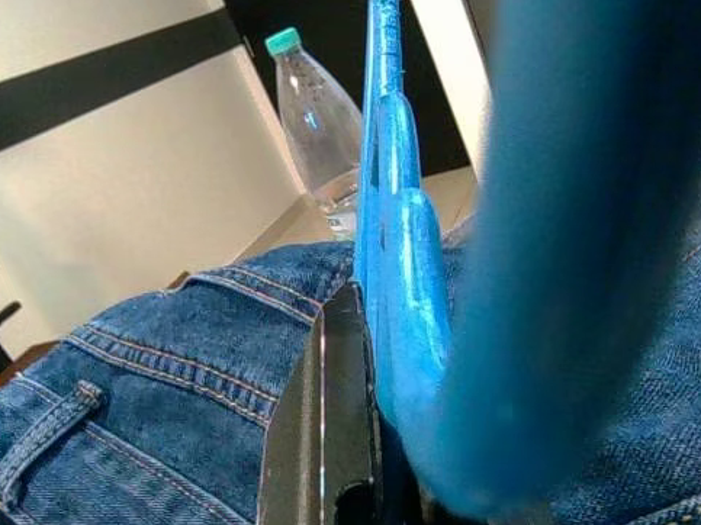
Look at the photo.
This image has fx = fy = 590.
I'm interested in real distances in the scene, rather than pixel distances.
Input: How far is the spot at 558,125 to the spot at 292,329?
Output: 6.2 in
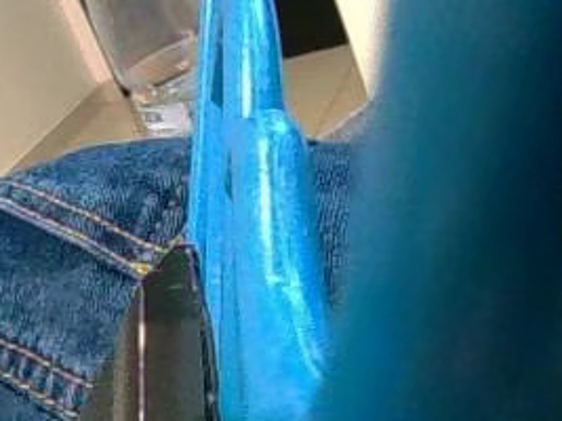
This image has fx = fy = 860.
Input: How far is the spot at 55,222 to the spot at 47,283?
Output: 0.6 in
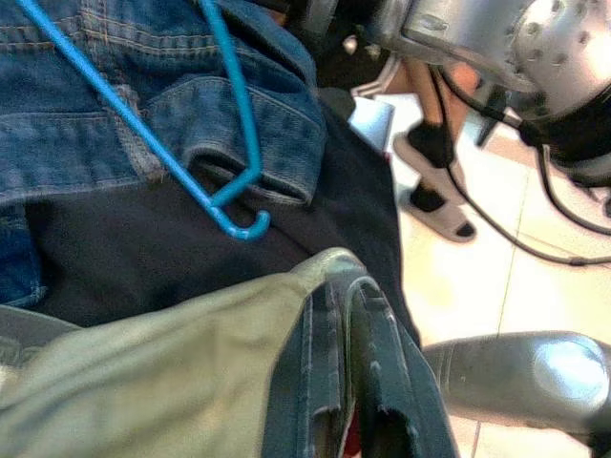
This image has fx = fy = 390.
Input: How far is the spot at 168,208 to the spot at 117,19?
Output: 3.9 in
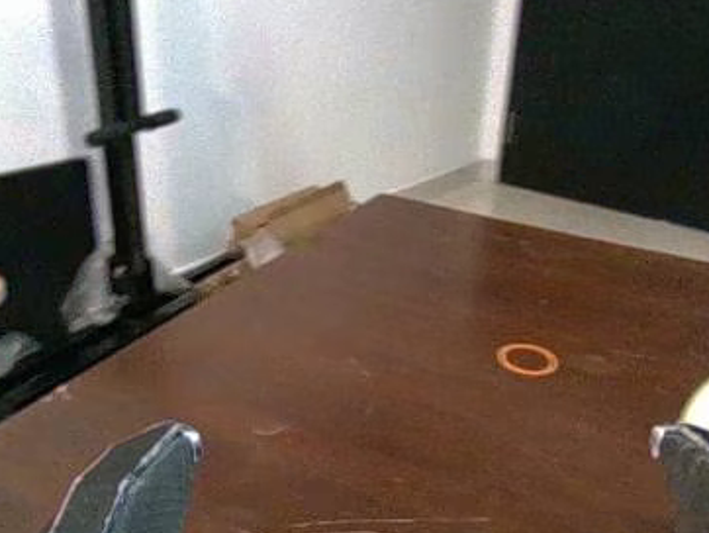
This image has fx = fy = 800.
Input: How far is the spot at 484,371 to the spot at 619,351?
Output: 5.0 in
